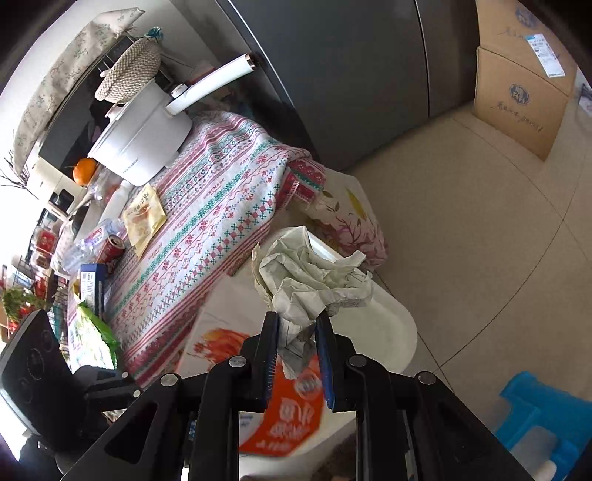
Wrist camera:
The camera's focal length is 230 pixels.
Input: How much distance separates the camera from the spot at x=395, y=305?
Output: Looks like 20.9 cm.
Input: I'd like the distance from the camera to the spot at x=254, y=219.
Output: Close to 25.7 cm.
Input: What's the camera's distance to the spot at x=103, y=221?
Output: Its depth is about 38.0 cm.
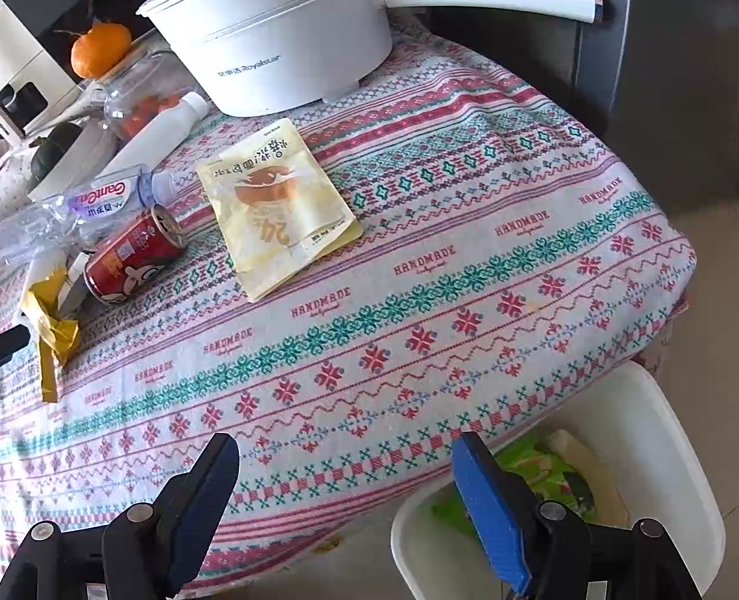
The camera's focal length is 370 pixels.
Input: How much distance separates the camera from the spot at x=57, y=267?
Output: Looks like 31.7 cm.
Input: I'd like the distance from the camera to the spot at x=199, y=489.
Output: Close to 7.8 cm.
Input: What's the camera's distance to the spot at x=363, y=335?
Output: Its depth is about 21.7 cm.
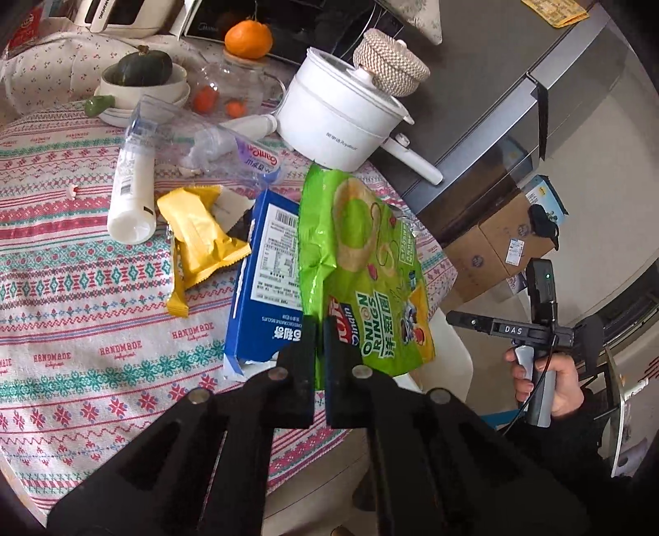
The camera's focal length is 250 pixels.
Input: How much distance separates the camera from the spot at x=281, y=419?
Output: Looks like 6.6 cm.
Input: I'd like the distance from the camera to the spot at x=313, y=320.
Output: Close to 11.7 cm.
Input: What's the camera's distance to the spot at x=281, y=431?
Output: Its depth is about 18.9 cm.
